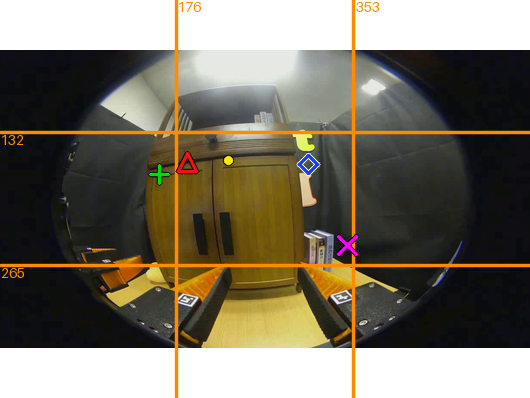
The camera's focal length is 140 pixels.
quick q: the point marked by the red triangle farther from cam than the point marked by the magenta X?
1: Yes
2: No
2
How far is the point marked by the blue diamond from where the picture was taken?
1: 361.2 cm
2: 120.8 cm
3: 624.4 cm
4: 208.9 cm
2
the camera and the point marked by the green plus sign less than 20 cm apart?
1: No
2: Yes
1
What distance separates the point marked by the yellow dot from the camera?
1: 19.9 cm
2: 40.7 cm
2
